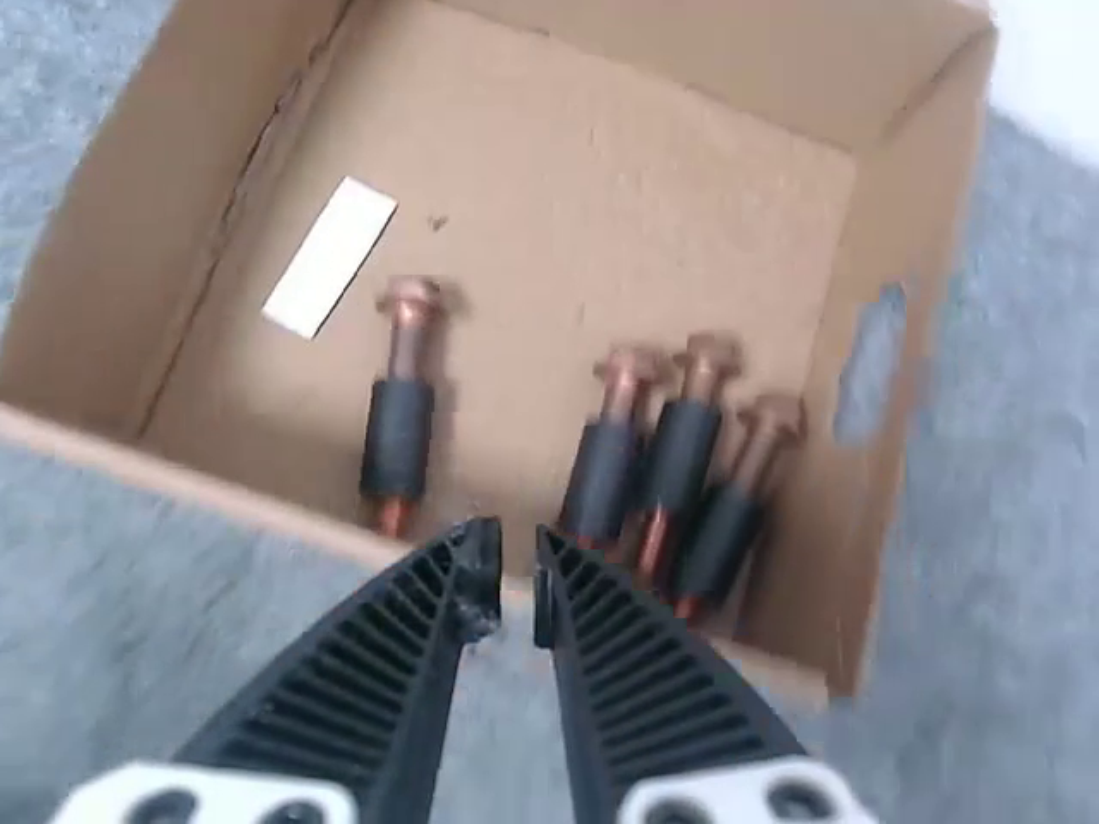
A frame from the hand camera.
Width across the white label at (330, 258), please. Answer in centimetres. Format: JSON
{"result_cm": 1.9}
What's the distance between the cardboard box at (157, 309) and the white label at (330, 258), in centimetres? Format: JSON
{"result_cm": 5.2}
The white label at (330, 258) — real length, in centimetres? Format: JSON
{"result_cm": 5.1}
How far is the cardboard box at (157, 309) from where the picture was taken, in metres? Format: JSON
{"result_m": 0.213}
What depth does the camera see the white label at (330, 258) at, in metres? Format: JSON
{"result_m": 0.240}
